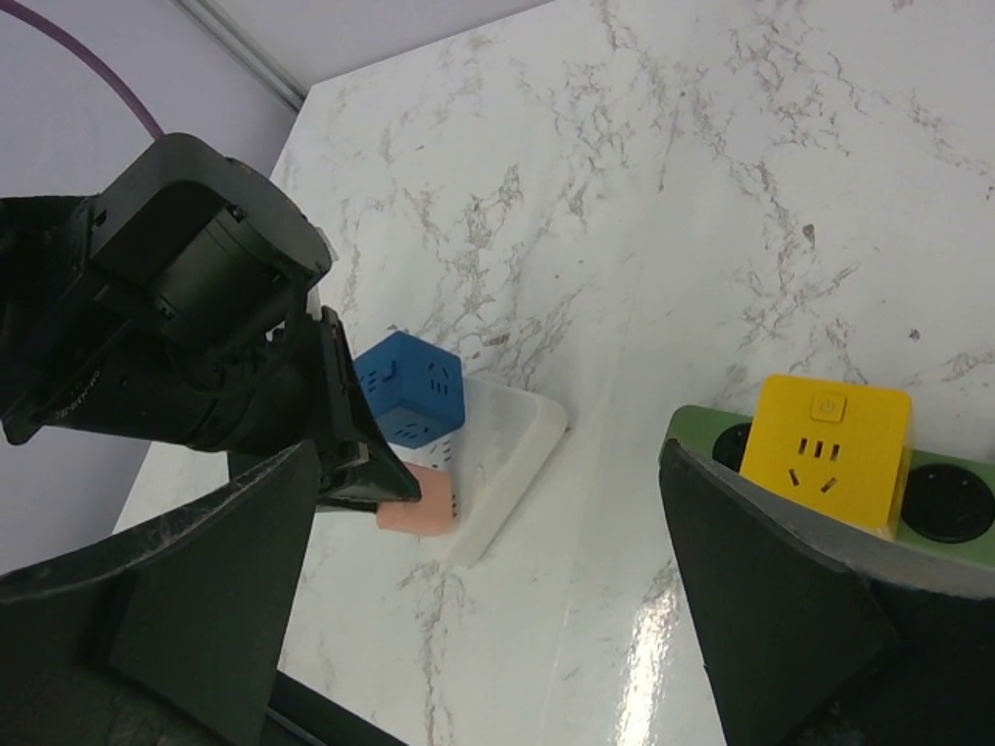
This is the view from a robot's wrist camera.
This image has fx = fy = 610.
### Tell me how far into the scene the yellow plug seen at (824, 451) sits, measured from the camera.
Maybe 25.6 cm.

### How much more must the gripper move forward for its fingers to be level with the dark green socket strip seen at (949, 505)?
Around 5.1 cm forward.

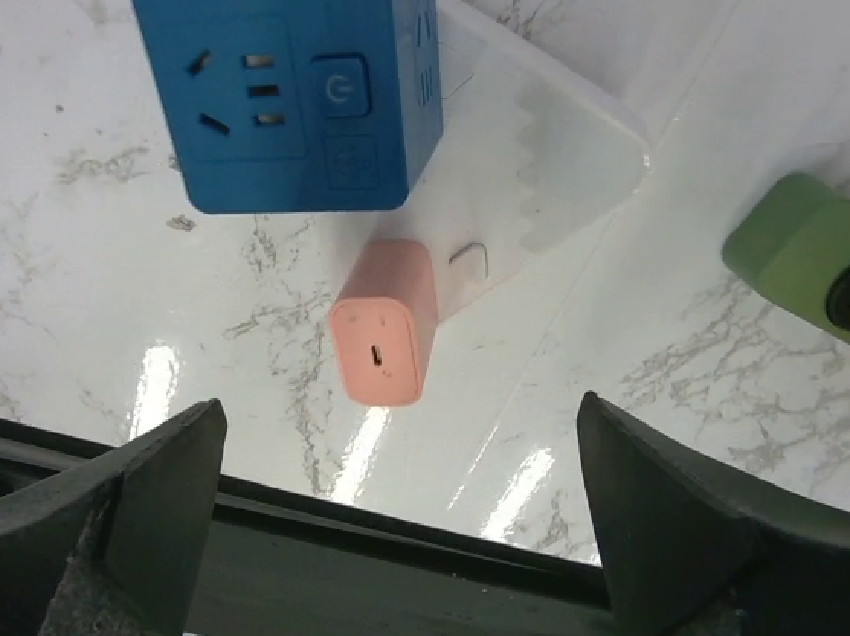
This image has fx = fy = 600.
### Tell me how far into the scene the pink block sits, measured from the camera.
Maybe 18.9 cm.

### How much more must the gripper move forward for its fingers to be level with the white strip?
Around 8.7 cm forward.

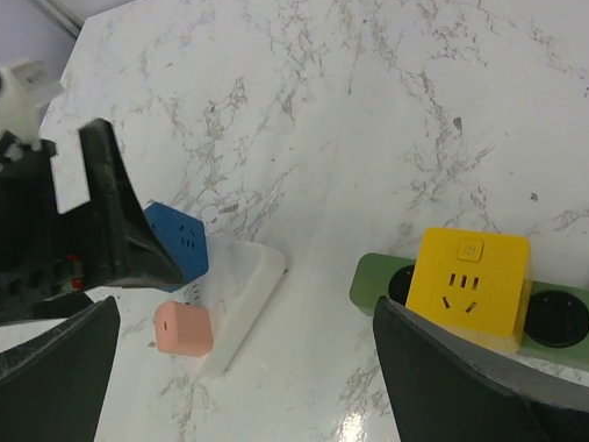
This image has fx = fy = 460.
### Tell me how far into the scene the plug seen at (467, 279) sits, measured from the camera.
Maybe 26.1 cm.

### How much more must the gripper move forward for its fingers to be level with the green socket strip seen at (566, 318)?
Around 6.6 cm forward.

